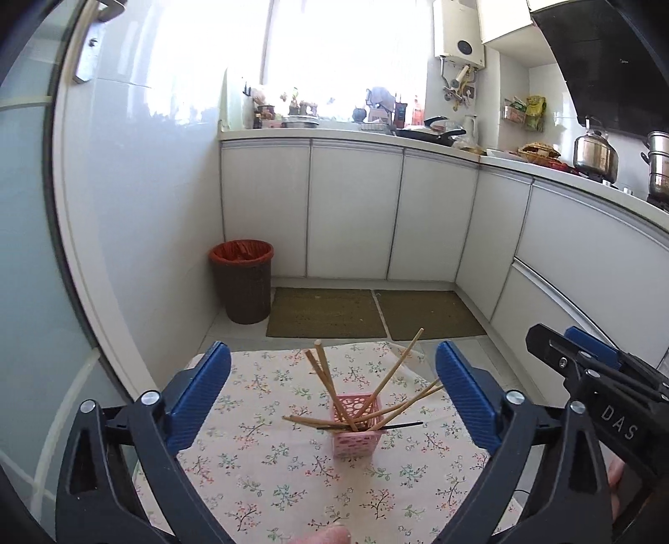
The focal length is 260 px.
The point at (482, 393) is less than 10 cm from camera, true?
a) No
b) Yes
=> b) Yes
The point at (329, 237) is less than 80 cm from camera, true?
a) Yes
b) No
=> b) No
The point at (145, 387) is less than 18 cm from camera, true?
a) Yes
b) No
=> b) No
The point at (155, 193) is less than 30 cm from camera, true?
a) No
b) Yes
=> a) No
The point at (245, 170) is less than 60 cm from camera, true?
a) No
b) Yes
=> a) No
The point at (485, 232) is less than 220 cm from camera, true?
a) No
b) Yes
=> b) Yes
